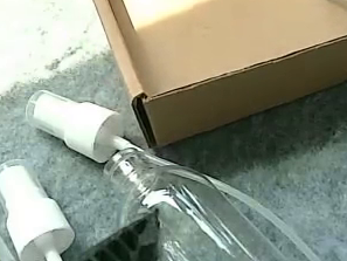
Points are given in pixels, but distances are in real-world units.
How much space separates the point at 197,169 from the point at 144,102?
0.045 m

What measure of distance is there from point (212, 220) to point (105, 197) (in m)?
0.047

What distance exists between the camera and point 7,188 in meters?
0.219

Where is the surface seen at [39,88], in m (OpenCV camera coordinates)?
(-0.066, -0.021, 0.260)

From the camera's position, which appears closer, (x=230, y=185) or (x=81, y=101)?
(x=230, y=185)

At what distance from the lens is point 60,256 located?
20.7 centimetres

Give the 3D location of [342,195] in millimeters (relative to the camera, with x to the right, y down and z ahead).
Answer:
(69, 27, 213)

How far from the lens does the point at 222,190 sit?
8.68 inches

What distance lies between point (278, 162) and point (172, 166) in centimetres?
4.5

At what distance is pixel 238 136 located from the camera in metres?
0.232

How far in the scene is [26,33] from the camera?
278 mm

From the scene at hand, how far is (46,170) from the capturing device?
23.7cm

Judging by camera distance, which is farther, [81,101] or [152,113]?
[81,101]

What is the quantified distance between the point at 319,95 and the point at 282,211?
0.058 m

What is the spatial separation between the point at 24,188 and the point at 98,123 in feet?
0.133

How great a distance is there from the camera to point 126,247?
0.398ft

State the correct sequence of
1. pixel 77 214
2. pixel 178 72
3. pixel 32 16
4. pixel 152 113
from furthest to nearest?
pixel 32 16 → pixel 178 72 → pixel 77 214 → pixel 152 113

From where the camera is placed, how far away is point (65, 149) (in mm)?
241

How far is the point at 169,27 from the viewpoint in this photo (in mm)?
263

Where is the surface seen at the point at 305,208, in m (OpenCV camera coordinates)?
(0.053, 0.032, 0.212)

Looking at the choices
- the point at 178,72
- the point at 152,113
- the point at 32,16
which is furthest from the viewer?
the point at 32,16

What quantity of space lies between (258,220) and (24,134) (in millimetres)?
115

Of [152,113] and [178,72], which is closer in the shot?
[152,113]
